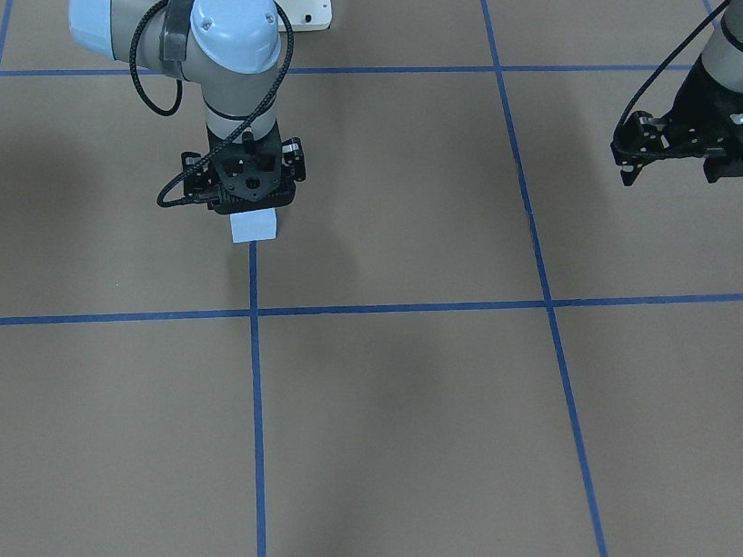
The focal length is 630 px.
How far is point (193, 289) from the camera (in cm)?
84.4
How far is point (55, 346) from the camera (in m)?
0.805
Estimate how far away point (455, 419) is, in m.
0.788
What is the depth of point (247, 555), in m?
0.716
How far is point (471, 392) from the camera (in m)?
0.808
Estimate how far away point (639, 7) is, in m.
1.091
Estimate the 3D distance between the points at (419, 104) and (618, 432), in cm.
53.8
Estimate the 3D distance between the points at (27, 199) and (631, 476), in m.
0.868
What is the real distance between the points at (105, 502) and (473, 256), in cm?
57.1
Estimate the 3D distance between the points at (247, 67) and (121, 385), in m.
0.448
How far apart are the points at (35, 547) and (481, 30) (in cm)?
98.8
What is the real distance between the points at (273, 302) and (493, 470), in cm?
34.3
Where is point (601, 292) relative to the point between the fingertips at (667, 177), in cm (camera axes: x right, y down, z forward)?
0.4, 14.5, 16.4
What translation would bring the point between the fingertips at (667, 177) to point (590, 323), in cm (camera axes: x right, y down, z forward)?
-2.2, 18.4, 14.0
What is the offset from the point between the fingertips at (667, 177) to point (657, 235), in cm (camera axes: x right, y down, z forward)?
10.4, 6.6, 20.4
